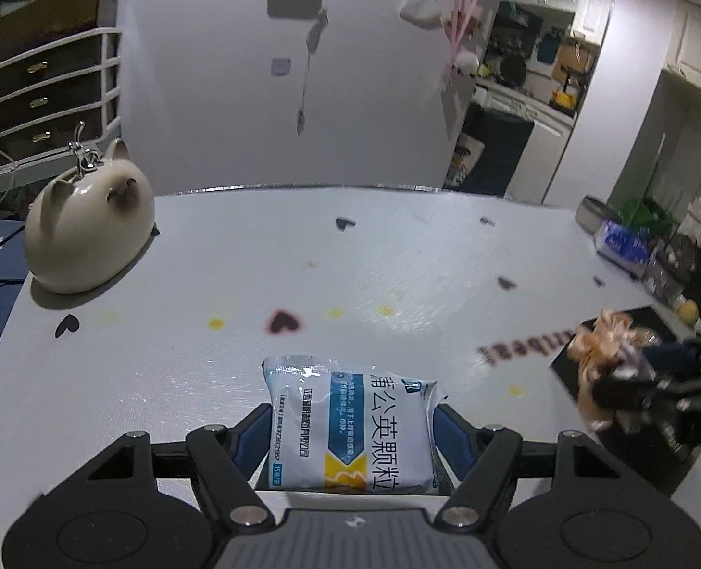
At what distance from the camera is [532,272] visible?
1.561ft

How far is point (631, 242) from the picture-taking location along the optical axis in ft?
1.833

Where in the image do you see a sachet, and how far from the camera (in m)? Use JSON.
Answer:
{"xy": [351, 424], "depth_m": 0.130}

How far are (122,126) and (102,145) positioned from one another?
21.6 cm

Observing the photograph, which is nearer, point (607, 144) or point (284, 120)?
point (284, 120)

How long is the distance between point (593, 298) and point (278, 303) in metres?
0.461

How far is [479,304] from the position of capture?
1.280 ft

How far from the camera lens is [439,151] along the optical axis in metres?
1.244

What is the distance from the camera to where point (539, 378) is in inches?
12.54

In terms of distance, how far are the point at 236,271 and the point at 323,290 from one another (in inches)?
3.72

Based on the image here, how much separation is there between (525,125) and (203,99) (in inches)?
48.89

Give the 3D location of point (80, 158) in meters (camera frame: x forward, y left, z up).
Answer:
(0.267, 0.268, 0.136)

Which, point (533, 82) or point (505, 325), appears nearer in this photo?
point (505, 325)

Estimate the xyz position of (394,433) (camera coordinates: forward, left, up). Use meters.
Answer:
(0.130, -0.017, -0.057)

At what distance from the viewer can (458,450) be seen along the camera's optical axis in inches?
4.12

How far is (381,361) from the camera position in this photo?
11.96 inches

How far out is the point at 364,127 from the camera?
3.614ft

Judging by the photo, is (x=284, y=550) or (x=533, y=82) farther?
(x=533, y=82)
